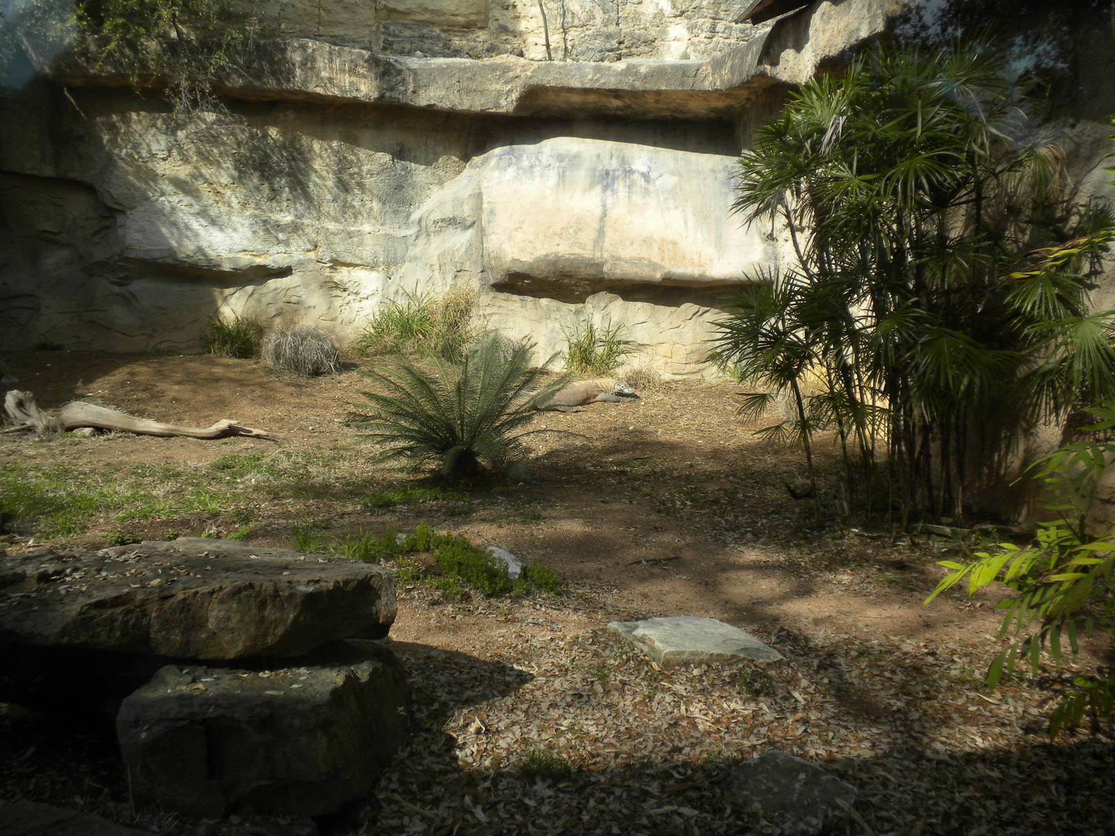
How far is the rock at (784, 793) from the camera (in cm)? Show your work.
Opposite edges: (743, 762), (842, 816)
Actual span ≈ 30.6 cm
Apparent span = √((842 - 743)² + (816 - 762)²) = 113 px
Focal length ≈ 1190 px
Distance from the camera = focal length × actual span / apparent span = 1190 × 30.6 / 113 = 322.2 cm
